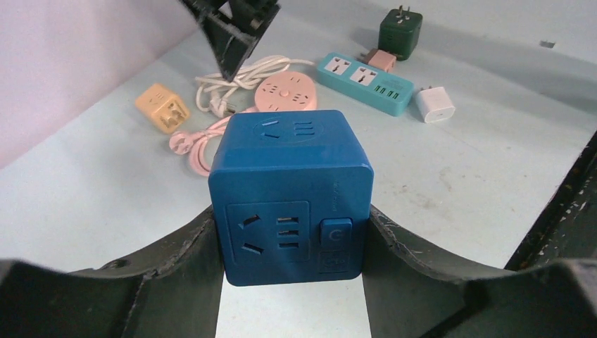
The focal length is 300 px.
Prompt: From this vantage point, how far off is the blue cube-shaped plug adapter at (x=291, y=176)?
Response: Estimated at 0.104 m.

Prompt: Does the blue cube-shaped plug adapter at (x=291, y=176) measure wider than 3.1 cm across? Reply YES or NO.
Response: YES

